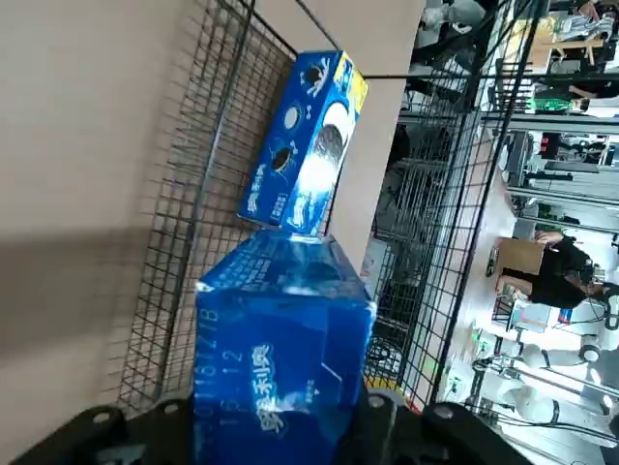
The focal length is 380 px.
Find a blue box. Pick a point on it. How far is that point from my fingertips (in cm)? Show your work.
Where the fingertips would meet: pixel (290, 365), depth: about 15.6 cm
Blue box: pixel (305, 146), depth: about 32.9 cm
Forward = object depth - fingertip depth = 32.9 - 15.6 = 17.3 cm
Right of the fingertips: about 0.4 cm
Down from the fingertips: about -13.1 cm
Total distance = sqrt(forward^2 + right^2 + down^2) = sqrt(17.3^2 + 0.4^2 + (-13.1)^2) = 21.7 cm
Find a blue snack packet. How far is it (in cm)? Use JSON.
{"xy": [275, 349], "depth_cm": 8.9}
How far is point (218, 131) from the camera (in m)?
0.258
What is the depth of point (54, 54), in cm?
21.1
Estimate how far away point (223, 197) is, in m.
0.338
